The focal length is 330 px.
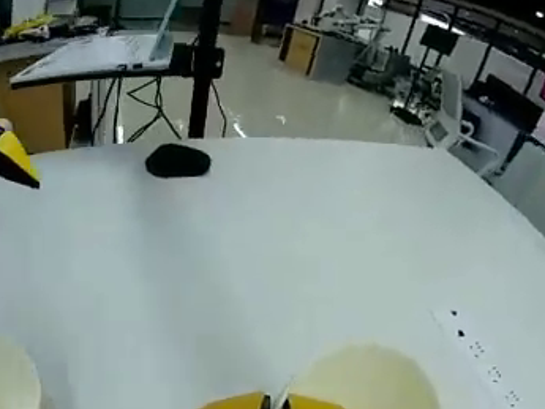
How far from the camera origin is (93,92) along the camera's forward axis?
1.538 metres

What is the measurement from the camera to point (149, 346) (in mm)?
267

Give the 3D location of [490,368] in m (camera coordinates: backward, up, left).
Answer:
(-0.318, -0.203, -0.281)

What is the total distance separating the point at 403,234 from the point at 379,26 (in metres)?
5.328

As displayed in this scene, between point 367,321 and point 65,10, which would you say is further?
point 65,10

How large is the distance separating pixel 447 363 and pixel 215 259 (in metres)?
0.304

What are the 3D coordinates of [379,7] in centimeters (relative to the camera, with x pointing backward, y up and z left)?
(-521.9, 375.8, -199.3)

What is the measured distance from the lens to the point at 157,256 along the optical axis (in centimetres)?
36.1

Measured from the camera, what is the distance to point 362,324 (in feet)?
1.134

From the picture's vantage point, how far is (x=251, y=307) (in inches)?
13.17

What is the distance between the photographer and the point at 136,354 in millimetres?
257

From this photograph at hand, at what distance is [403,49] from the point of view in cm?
493.0

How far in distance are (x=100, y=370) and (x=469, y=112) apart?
14.092ft

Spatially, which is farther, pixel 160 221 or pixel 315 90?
pixel 315 90

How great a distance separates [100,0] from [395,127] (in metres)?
5.729

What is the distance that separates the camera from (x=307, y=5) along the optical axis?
18.357 feet

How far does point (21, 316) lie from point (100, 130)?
1853 mm

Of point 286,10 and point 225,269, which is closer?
point 225,269

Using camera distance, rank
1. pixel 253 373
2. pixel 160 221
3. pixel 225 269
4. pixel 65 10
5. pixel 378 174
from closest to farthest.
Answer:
pixel 253 373
pixel 225 269
pixel 160 221
pixel 378 174
pixel 65 10

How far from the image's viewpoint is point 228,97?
3.260 m

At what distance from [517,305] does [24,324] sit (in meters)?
0.690

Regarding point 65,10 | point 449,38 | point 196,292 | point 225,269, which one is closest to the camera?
point 196,292

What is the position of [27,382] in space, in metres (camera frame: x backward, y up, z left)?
(-0.122, -0.092, 0.132)
